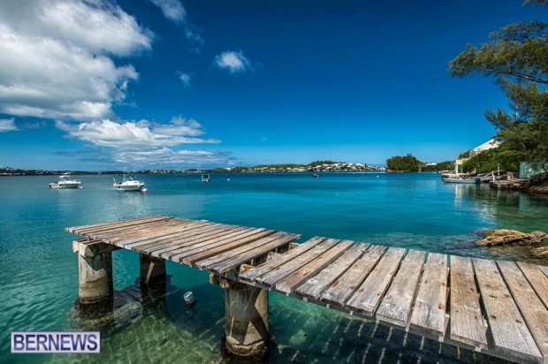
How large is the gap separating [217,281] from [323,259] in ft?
7.02

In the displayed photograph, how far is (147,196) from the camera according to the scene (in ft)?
177

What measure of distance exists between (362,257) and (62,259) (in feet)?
49.6

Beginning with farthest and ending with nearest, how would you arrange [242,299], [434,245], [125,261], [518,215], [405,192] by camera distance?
[405,192] > [518,215] > [434,245] > [125,261] > [242,299]

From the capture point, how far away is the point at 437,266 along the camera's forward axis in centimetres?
484

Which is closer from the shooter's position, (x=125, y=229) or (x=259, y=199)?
(x=125, y=229)

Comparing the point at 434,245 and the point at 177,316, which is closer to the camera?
the point at 177,316

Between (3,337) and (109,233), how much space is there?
370 centimetres

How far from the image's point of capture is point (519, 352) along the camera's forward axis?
106 inches

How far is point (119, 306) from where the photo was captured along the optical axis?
332 inches

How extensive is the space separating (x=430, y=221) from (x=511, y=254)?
424 inches

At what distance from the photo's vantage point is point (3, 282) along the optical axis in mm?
10867

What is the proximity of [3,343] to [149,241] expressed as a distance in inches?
187

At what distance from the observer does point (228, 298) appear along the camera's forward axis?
5.71 meters

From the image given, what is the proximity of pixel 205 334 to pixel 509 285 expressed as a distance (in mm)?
6552

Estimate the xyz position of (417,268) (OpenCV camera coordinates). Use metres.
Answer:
(2.46, 1.48, 4.73)

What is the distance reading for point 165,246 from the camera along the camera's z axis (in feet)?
20.5

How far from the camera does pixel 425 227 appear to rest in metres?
21.3

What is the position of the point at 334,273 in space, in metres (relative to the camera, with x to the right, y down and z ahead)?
(0.99, 1.50, 4.52)

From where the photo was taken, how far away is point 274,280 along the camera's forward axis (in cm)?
421

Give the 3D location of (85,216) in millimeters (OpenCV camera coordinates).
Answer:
(-20065, 3618, 29344)

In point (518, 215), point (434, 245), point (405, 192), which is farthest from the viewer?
point (405, 192)

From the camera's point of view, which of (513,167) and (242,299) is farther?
(513,167)
